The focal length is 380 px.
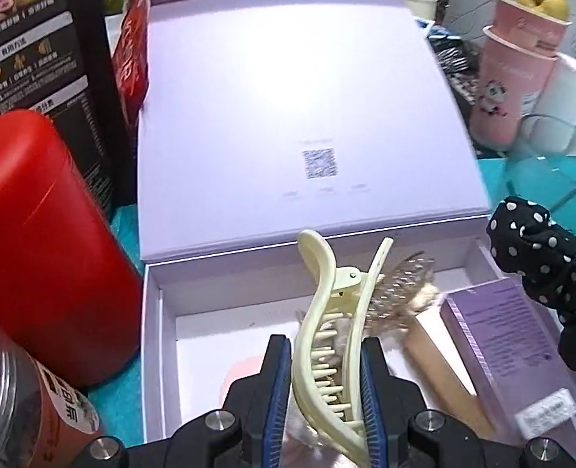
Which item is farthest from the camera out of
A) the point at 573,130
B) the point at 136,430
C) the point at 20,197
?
the point at 573,130

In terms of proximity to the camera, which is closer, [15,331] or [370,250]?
[15,331]

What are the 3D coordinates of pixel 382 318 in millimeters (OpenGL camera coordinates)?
(55, -49, -214)

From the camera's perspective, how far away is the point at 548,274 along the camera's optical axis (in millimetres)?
90

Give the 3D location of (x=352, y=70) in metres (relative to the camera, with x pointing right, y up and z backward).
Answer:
(0.044, 0.116, -0.250)

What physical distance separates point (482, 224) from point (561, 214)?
56 millimetres

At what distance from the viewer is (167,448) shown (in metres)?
0.068

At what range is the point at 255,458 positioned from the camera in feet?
0.225

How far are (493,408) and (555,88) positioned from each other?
0.354m

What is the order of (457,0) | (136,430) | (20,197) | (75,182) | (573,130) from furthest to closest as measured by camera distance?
1. (457,0)
2. (573,130)
3. (136,430)
4. (75,182)
5. (20,197)

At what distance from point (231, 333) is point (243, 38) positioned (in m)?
0.207

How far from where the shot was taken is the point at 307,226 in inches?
8.44

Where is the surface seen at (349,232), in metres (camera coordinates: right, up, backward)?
(0.035, 0.001, -0.217)

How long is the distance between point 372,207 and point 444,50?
485 mm

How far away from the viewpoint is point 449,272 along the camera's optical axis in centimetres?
26.2

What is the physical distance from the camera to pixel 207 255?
20.9 centimetres

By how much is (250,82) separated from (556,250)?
0.212 meters

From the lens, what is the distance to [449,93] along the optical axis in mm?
252

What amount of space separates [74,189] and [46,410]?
4.07 inches

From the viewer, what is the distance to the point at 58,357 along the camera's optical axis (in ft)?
0.574

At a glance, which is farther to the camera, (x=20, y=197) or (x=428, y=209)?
(x=428, y=209)

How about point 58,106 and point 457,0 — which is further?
point 457,0

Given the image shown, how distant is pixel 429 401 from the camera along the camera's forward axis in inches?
7.68
